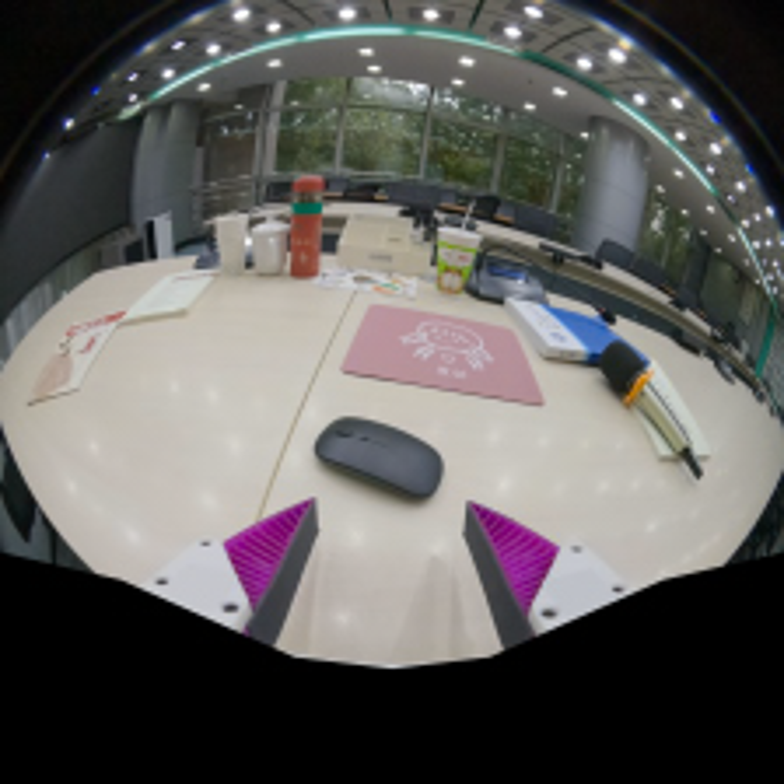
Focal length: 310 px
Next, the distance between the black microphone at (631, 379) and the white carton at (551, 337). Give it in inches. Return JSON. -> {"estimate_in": 6.2}
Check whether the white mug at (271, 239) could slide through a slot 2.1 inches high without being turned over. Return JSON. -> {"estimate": false}
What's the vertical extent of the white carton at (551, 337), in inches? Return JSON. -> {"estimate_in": 1.1}
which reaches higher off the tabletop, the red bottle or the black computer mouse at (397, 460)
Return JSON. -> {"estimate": "red bottle"}
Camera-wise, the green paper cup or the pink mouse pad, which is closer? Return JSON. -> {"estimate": "pink mouse pad"}
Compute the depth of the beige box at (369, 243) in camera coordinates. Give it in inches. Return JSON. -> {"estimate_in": 26.9}
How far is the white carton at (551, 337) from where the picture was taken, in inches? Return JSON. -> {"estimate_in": 18.2}
